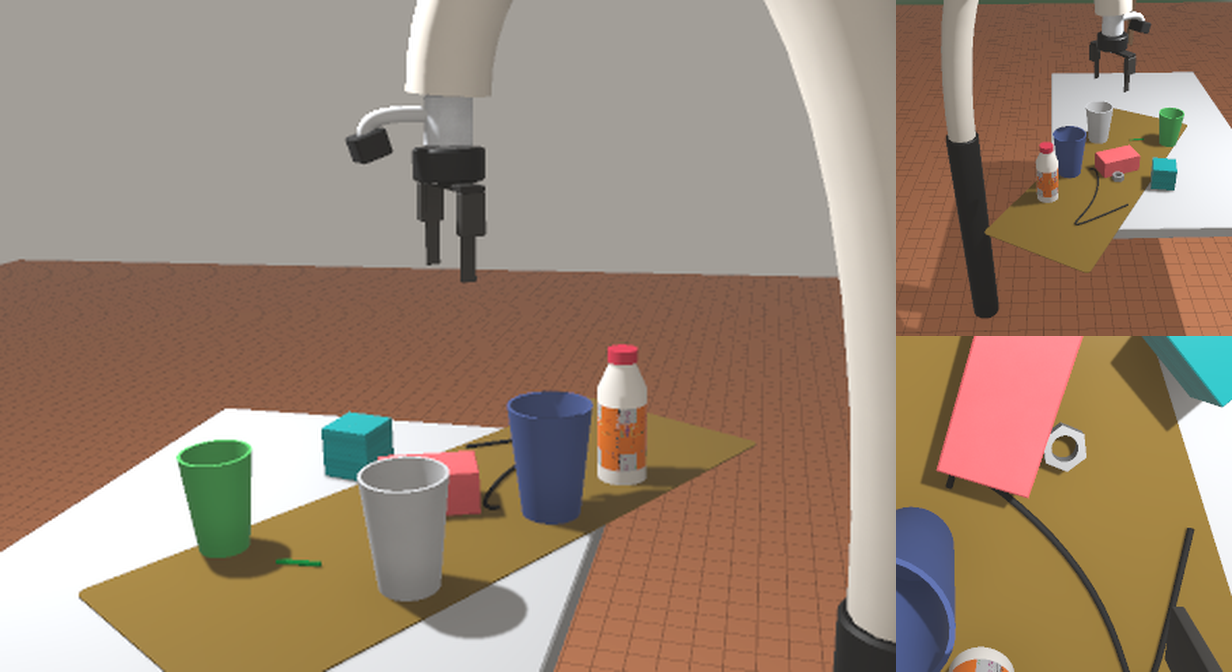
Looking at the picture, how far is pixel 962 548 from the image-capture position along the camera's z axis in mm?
359

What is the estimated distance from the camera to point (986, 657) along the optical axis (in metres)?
0.371

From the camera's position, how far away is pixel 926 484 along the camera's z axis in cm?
34.3

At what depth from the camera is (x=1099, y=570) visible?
1.223 feet

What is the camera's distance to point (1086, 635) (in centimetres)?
38.7

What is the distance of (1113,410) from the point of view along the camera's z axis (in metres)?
0.340

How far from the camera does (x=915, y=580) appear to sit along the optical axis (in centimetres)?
35.8

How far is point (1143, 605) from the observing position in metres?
0.384

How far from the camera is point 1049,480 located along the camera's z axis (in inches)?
13.78
